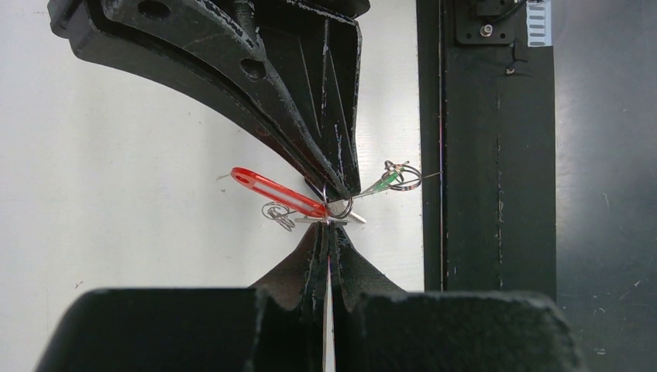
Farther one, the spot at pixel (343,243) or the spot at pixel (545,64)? The spot at pixel (545,64) is farther.
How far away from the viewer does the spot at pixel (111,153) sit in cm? 40 cm, roughly.
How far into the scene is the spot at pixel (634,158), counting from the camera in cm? That's 40 cm.
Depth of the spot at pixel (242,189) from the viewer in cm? 40 cm or so.
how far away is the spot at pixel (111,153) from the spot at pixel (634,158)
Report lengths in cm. That's roughly 62 cm.
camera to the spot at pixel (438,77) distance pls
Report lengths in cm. Its depth is about 40 cm.
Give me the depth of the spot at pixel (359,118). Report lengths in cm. The camera is 40 cm from the spot at pixel (359,118).
